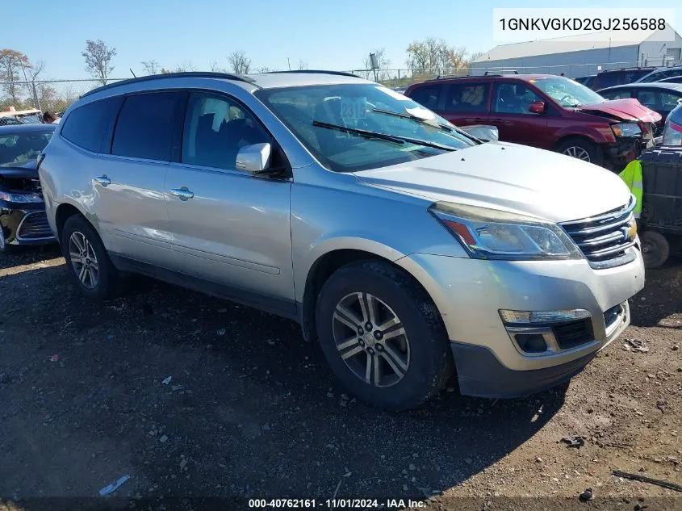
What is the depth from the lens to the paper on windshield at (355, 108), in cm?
393.2
